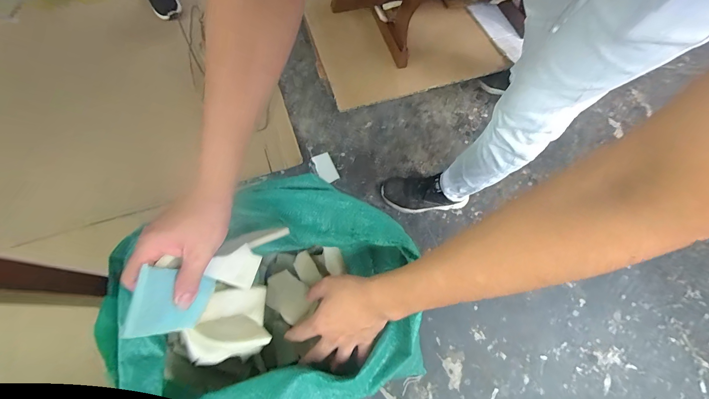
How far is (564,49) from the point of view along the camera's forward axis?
44.4cm

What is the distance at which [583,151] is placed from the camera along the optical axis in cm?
115.2

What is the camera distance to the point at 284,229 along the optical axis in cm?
43.9

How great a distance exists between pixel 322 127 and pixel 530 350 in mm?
968

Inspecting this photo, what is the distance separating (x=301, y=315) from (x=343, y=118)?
81.7cm

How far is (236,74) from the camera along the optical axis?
0.991ft

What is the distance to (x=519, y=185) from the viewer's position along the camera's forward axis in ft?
3.482

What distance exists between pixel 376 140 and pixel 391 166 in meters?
0.121

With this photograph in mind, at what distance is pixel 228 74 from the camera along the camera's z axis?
11.83 inches

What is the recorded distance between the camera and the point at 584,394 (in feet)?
2.731

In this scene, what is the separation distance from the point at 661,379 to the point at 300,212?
44.78 inches

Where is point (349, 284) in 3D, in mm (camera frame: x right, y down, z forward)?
(-7, 107, 379)

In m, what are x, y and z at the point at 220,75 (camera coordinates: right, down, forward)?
(-0.134, -0.124, 0.300)

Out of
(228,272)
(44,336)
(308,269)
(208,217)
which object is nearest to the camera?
(208,217)

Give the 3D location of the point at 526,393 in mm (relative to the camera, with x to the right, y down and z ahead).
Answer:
(473, 534, 826)

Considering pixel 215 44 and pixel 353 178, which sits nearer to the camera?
pixel 215 44

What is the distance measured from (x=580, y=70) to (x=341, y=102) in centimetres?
68.3

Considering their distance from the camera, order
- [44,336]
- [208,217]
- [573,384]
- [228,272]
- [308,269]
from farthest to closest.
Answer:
[44,336] → [573,384] → [308,269] → [228,272] → [208,217]

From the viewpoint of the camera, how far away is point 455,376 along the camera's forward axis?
0.830m

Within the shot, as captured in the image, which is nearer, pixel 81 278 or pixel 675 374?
pixel 81 278

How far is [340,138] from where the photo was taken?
1.091 metres

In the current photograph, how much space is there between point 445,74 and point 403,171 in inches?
15.40
